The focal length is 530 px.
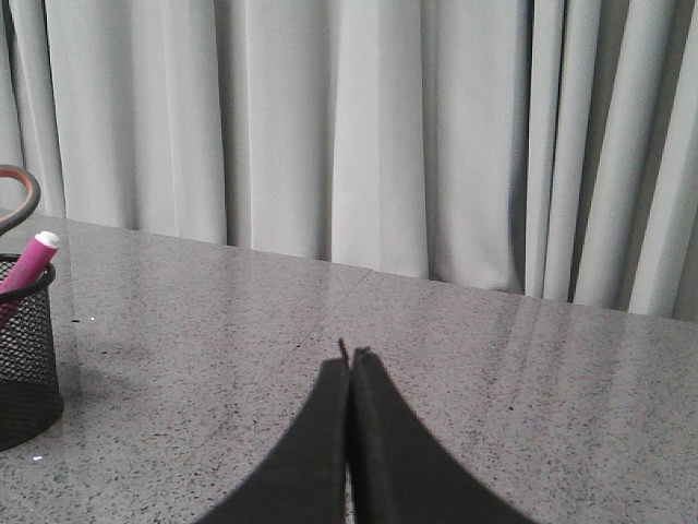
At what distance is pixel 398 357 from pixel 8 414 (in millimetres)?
279

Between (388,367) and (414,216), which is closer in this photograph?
(388,367)

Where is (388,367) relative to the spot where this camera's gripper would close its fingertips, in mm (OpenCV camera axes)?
(29, 64, 322)

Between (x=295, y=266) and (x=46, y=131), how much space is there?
438 mm

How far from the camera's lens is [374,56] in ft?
2.012

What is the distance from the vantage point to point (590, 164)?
590 millimetres

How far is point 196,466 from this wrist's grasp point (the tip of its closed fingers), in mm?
234

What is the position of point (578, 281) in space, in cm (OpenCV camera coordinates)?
(25.8, 3.5, 61.5)

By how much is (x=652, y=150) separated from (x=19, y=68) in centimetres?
85.5

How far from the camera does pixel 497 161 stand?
62.0 centimetres

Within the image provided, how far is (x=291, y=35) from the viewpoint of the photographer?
25.75 inches

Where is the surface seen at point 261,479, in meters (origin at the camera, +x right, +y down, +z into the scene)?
(-0.012, 0.030, 0.070)

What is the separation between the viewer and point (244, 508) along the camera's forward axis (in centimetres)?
6.3

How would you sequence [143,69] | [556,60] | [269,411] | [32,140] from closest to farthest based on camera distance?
[269,411] < [556,60] < [143,69] < [32,140]

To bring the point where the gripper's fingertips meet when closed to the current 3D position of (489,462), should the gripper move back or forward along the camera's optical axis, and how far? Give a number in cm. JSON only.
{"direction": "forward", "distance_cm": 21.5}

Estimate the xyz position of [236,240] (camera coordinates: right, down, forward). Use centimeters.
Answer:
(-16.7, -1.4, 76.3)

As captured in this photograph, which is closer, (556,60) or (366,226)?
(556,60)

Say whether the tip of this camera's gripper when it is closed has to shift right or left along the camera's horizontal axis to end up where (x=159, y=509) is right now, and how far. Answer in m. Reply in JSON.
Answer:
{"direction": "left", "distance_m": 0.101}

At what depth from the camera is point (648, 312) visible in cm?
58.8

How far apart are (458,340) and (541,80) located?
29.0 cm

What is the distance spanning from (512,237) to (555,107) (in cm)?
15.9

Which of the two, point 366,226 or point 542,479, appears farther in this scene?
point 366,226

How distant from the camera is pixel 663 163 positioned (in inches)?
21.73

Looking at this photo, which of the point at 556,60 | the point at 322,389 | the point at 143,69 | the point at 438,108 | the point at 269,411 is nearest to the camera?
the point at 322,389

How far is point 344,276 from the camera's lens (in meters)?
0.644

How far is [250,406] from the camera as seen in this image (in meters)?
0.371

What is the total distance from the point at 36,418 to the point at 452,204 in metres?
0.489
